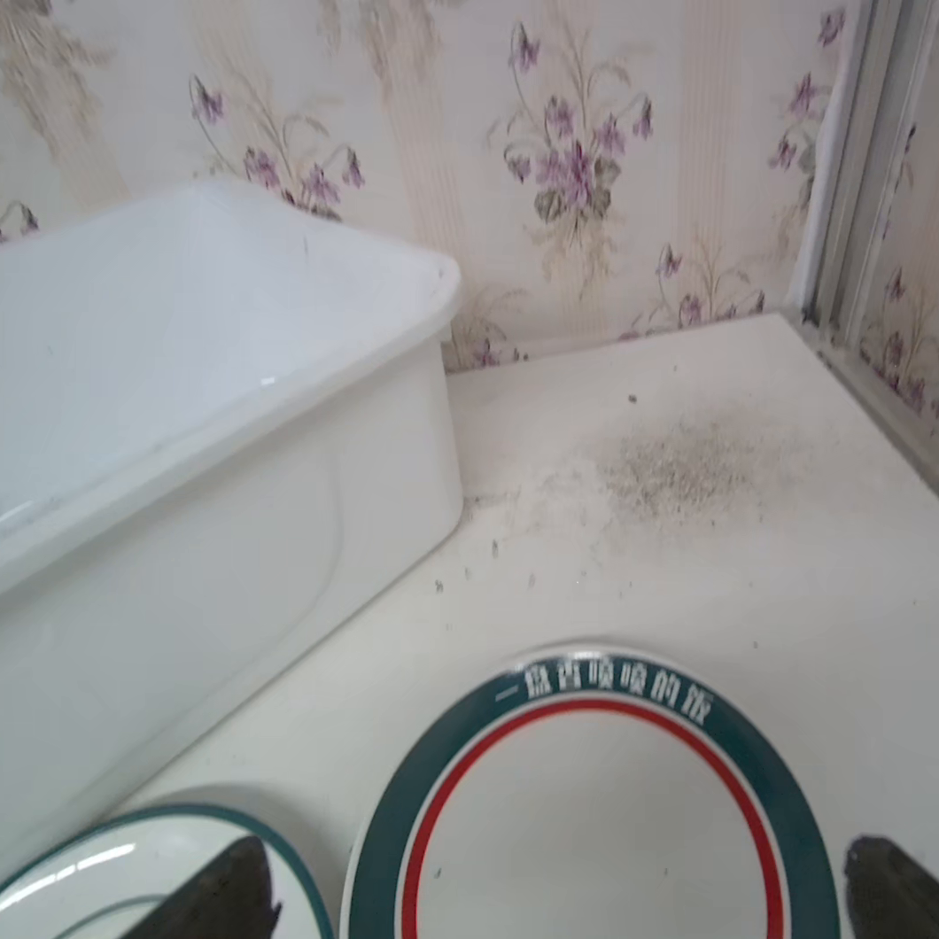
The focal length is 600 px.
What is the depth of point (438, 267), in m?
0.275
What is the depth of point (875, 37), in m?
0.408
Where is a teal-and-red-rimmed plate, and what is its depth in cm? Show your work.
Location: (593, 902)
Endpoints: (353, 856), (826, 856)
Apparent span = 826 - 353 = 473 px
Physical span ≈ 18.3 cm
Distance from the camera = focal length * physical span / apparent span = 600 * 18.3 / 473 = 23.2 cm
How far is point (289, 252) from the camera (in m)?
0.370
